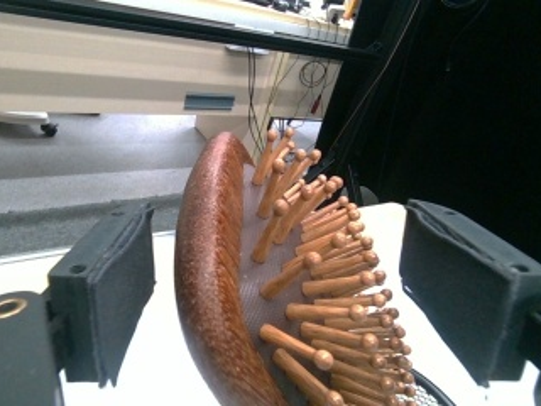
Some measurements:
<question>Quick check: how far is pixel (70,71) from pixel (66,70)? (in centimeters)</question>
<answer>1 centimeter</answer>
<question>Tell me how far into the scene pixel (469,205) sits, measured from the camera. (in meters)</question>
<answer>1.29 meters</answer>
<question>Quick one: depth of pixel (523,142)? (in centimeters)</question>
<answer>115 centimeters</answer>
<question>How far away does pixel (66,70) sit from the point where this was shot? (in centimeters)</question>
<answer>107 centimeters</answer>
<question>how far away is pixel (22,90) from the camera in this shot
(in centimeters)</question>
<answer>104 centimeters</answer>
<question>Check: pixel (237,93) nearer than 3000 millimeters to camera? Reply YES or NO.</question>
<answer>YES</answer>
